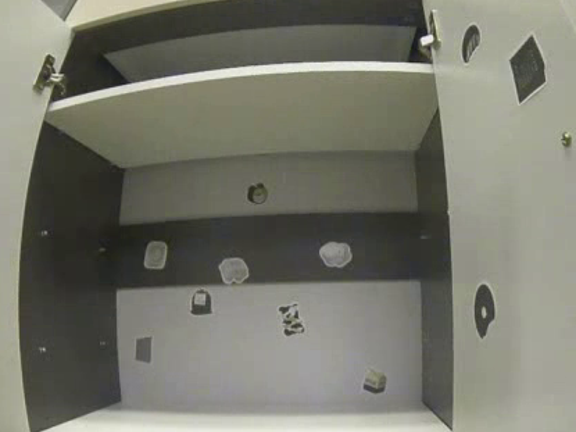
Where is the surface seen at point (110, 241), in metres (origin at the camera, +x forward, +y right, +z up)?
(0.700, -0.295, -0.032)

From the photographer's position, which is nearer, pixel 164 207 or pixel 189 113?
pixel 189 113

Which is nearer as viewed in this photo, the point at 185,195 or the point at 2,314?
the point at 2,314

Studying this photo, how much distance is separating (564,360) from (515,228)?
11.0cm

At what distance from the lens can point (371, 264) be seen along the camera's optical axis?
0.71m

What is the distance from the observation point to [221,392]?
672 mm

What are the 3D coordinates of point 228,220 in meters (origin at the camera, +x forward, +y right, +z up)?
(0.743, -0.100, -0.005)

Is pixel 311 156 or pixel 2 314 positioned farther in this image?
pixel 311 156

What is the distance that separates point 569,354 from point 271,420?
0.48 metres

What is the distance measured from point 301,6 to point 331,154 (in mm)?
308

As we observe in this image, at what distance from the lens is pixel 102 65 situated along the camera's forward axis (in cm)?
62.9

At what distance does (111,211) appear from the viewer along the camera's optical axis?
71.0 centimetres

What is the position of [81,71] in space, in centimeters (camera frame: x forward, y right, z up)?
(56.7, -29.7, 25.5)

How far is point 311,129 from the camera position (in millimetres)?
625

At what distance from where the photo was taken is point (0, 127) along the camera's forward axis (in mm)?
407

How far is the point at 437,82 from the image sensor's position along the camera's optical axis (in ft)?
1.53

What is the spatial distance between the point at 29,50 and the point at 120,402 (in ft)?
2.08

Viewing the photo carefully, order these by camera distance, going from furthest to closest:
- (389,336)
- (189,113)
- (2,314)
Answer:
(389,336), (189,113), (2,314)

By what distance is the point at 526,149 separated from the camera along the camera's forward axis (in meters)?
0.24

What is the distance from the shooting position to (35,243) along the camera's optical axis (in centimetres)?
48.5

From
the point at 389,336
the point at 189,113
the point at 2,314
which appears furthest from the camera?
the point at 389,336

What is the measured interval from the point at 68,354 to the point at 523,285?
1.838 ft

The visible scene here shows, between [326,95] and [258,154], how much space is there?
27.1 centimetres
